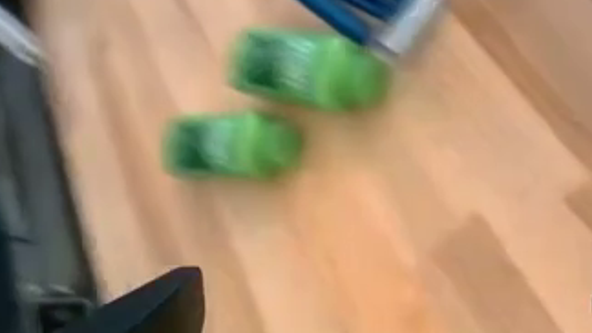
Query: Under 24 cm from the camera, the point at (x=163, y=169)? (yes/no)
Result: no
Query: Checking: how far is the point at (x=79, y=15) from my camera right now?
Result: 57 cm
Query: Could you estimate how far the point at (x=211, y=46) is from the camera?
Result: 40 cm
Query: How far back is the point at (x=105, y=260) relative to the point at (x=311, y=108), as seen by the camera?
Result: 13 cm
